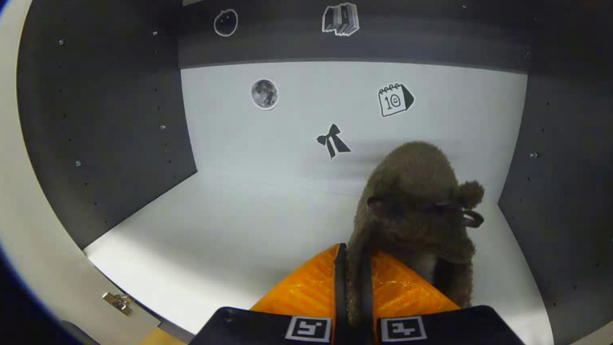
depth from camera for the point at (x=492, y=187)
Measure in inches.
about 10.9 inches

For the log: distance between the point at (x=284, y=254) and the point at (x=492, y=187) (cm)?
about 27.9 centimetres

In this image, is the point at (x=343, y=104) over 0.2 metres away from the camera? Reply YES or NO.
YES

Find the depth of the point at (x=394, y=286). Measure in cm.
about 9.9 centimetres

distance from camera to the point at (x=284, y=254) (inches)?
about 10.2 inches

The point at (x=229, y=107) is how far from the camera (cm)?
about 35.2 centimetres

